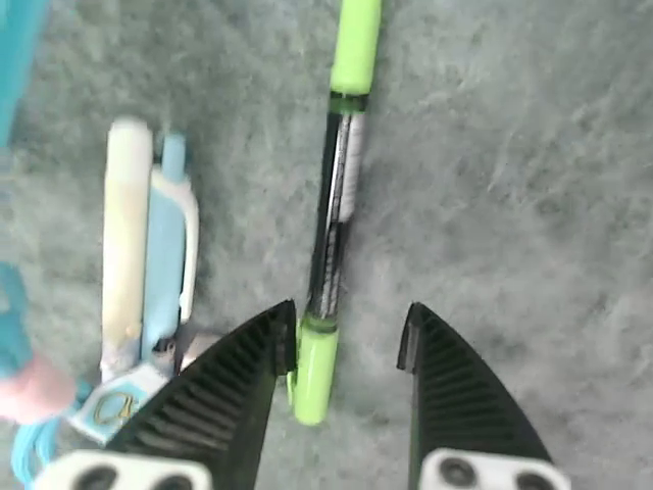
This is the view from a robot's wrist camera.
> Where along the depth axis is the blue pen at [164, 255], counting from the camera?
13.7 centimeters
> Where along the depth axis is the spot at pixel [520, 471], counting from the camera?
7.5 centimeters
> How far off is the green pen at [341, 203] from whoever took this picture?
12.9 centimeters
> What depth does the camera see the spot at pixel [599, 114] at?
12.4 centimeters
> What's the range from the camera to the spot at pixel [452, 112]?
12.6 centimeters
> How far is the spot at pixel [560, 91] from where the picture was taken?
12.2 centimeters
